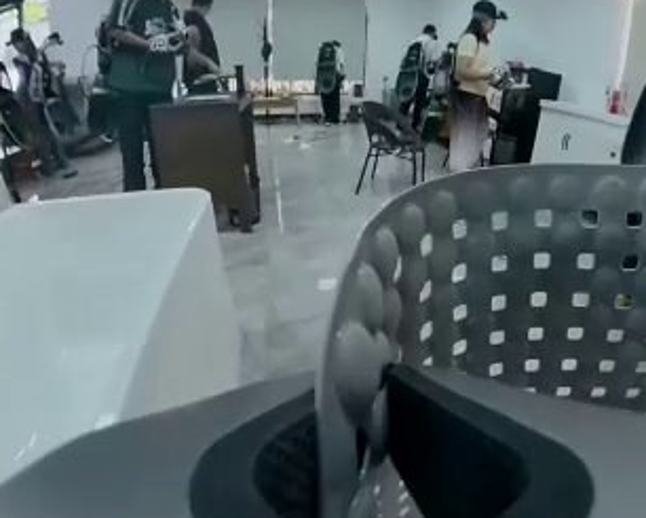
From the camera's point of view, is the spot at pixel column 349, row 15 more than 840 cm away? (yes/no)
No.
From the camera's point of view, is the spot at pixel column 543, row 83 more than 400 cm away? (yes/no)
No.
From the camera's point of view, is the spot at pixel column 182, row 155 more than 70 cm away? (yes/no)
Yes.
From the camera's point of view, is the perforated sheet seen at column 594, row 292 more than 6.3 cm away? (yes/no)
Yes.
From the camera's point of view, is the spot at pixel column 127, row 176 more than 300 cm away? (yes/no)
No.
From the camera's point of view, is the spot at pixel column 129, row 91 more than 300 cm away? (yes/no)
No.
